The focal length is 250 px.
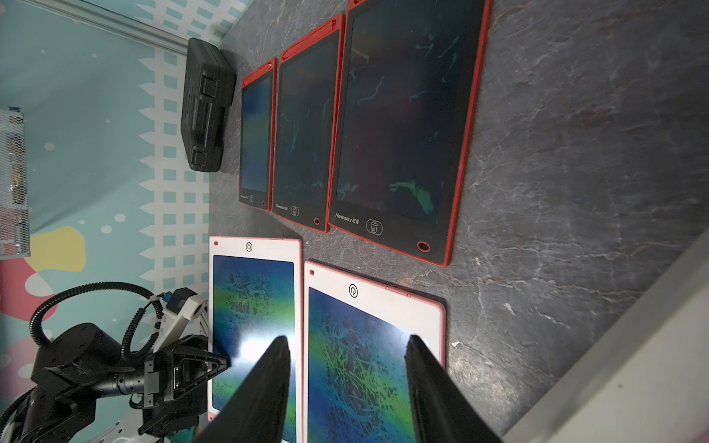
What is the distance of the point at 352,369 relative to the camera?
0.260 metres

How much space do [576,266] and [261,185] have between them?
1.328 feet

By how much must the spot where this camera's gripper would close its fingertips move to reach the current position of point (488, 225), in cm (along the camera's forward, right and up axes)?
(6.6, 9.1, 4.5)

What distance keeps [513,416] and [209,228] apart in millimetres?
737

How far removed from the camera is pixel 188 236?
2.500 feet

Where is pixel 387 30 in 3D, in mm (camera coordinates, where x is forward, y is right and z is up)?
(218, 35, 151)

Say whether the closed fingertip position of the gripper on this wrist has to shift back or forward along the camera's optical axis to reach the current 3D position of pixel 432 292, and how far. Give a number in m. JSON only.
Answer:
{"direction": "forward", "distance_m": 0.098}

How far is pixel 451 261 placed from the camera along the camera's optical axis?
0.181 m

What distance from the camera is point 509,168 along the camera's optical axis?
152mm

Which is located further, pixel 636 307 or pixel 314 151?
pixel 314 151

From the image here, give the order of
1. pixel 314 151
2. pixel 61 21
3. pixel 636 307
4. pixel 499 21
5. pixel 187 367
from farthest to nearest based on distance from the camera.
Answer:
pixel 61 21 → pixel 187 367 → pixel 314 151 → pixel 499 21 → pixel 636 307

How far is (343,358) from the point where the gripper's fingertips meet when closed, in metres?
0.198

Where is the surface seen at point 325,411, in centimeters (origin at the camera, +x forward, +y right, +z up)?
(29.5, -2.8, -21.8)

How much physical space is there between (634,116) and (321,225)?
0.821 feet

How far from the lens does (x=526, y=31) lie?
145mm

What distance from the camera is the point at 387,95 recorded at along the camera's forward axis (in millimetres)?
219

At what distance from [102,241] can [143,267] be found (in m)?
0.110

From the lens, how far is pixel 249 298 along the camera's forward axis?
394 mm

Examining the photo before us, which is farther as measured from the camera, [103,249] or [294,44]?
[103,249]

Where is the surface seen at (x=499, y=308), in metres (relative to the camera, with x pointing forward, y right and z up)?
(0.158, 0.096, -0.056)

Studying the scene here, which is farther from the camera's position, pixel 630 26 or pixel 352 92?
pixel 352 92

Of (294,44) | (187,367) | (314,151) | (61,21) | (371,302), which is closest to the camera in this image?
(371,302)

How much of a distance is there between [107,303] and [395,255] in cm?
83.1

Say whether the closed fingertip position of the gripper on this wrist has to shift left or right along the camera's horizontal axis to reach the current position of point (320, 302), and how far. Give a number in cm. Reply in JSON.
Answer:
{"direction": "left", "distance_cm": 3.5}

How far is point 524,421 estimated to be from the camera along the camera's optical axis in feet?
0.473

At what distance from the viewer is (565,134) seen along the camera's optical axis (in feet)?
0.434

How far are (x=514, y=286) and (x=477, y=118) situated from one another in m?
0.103
